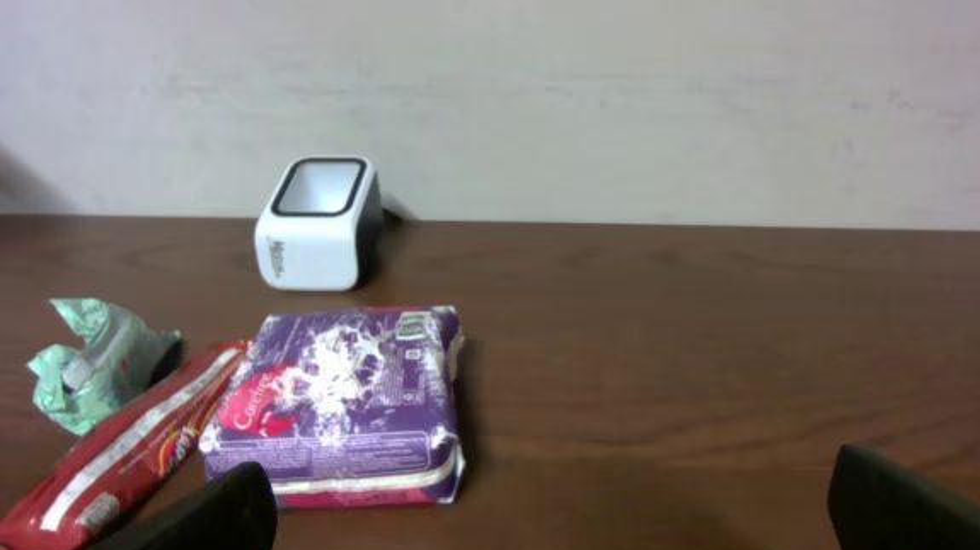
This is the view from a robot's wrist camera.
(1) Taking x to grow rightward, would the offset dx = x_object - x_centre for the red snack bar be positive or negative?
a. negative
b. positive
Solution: a
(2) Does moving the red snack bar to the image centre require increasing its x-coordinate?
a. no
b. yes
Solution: b
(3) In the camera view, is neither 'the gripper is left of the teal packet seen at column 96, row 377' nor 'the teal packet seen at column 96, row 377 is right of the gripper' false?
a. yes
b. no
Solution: b
